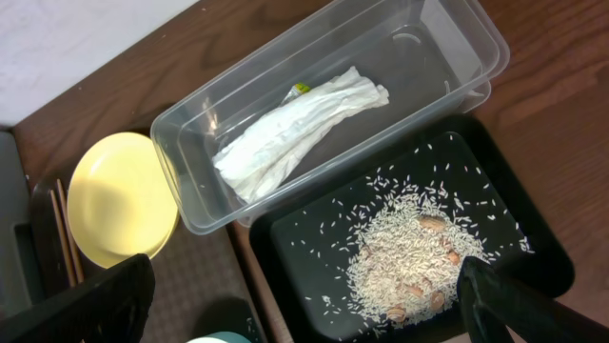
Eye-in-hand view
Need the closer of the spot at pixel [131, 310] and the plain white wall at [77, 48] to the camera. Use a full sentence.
Measured from the camera, the closer of the spot at pixel [131, 310] and the plain white wall at [77, 48] is the spot at pixel [131, 310].
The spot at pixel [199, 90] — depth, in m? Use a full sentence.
The spot at pixel [199, 90] is at a depth of 0.306 m.
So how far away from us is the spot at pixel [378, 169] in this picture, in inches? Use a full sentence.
The estimated depth of the spot at pixel [378, 169] from the camera is 13.9 in.
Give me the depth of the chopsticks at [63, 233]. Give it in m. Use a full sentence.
The z-distance from the camera to the chopsticks at [63, 233] is 0.456 m.
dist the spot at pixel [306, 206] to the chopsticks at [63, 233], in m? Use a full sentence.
The 3D distance between the spot at pixel [306, 206] and the chopsticks at [63, 233] comes to 0.375 m.
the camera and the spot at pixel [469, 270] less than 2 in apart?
No.
